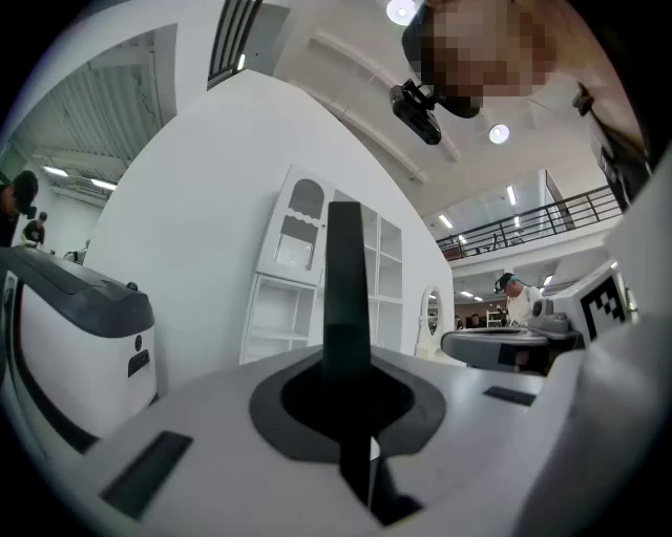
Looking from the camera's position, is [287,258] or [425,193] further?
[425,193]

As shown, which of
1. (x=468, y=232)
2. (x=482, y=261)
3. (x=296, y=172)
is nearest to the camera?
(x=296, y=172)

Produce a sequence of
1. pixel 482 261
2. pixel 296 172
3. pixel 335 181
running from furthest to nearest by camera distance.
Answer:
pixel 482 261, pixel 335 181, pixel 296 172

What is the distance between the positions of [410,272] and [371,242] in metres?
0.821

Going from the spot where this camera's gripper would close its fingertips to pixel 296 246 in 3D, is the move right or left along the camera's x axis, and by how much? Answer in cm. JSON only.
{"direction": "left", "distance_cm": 20.5}

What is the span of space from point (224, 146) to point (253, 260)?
90.3 centimetres

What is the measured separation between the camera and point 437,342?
1588 mm

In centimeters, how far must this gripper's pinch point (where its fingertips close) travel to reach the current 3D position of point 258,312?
85.5

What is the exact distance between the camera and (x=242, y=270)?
81.1 centimetres

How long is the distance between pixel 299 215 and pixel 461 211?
587.3cm

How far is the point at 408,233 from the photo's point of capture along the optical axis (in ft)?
5.988

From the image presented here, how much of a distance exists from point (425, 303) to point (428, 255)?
2.408ft

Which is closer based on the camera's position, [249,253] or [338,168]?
[249,253]

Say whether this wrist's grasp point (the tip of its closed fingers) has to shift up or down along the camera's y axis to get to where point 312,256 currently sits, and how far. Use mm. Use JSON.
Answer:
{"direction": "up", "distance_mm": 109}

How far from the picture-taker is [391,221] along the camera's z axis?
3.959 feet

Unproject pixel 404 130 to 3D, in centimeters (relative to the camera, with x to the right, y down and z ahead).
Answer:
(187.9, -388.4, 344.9)

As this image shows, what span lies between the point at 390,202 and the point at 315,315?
150.2cm

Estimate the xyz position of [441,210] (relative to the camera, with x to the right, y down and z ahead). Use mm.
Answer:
(3360, -1877, 4468)

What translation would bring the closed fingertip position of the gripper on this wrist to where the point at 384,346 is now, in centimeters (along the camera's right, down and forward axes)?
(35.4, 56.1, 102.2)

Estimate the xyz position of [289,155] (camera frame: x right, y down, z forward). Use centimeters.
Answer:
(-39.8, -91.7, 110.7)

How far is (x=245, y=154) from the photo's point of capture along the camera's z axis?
2.986 ft

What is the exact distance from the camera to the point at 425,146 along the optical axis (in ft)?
12.079

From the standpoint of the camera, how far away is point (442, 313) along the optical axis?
1.895 m

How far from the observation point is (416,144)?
146.16 inches

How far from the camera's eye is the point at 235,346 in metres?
0.713

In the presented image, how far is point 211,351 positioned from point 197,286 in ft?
1.143
